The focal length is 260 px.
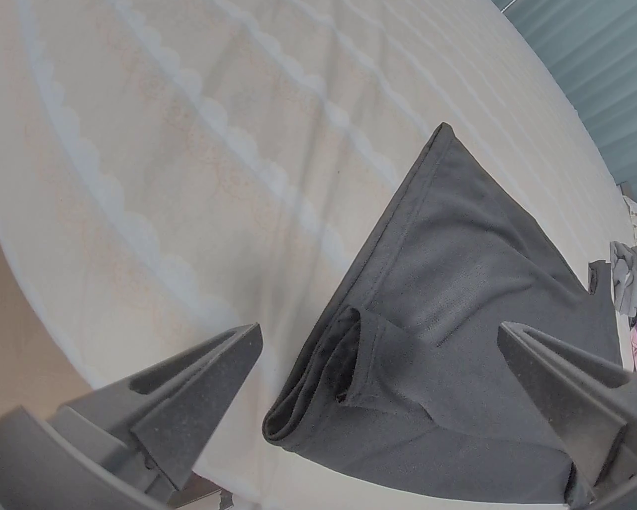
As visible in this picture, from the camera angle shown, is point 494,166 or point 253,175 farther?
point 494,166

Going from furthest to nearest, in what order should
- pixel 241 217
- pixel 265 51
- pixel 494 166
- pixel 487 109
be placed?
pixel 487 109 > pixel 494 166 > pixel 265 51 > pixel 241 217

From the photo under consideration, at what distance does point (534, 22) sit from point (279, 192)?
1573 mm

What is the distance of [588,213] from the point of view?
36.7 centimetres

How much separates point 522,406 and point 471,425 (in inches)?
3.17

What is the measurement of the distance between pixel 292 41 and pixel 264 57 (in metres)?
0.04

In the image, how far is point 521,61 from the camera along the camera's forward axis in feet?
1.41

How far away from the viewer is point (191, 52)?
144mm

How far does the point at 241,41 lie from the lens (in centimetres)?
15.9

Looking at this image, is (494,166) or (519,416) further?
(494,166)

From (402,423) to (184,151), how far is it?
0.684ft

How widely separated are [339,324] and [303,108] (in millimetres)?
147

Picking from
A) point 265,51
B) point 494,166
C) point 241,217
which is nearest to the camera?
point 241,217

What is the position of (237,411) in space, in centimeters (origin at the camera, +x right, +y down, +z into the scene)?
(-4.4, 8.0, 12.7)

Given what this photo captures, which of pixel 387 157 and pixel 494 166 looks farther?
pixel 494 166

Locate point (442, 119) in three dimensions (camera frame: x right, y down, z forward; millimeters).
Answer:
(129, -142, 226)

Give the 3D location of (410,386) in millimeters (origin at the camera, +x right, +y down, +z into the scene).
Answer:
(55, 87, 153)

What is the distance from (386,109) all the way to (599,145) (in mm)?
1641

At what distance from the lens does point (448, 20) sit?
30.5cm

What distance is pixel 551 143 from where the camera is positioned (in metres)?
0.35

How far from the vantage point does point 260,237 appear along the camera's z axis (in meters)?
0.15

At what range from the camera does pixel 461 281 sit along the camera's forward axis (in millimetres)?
186

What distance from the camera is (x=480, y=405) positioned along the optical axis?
171 millimetres
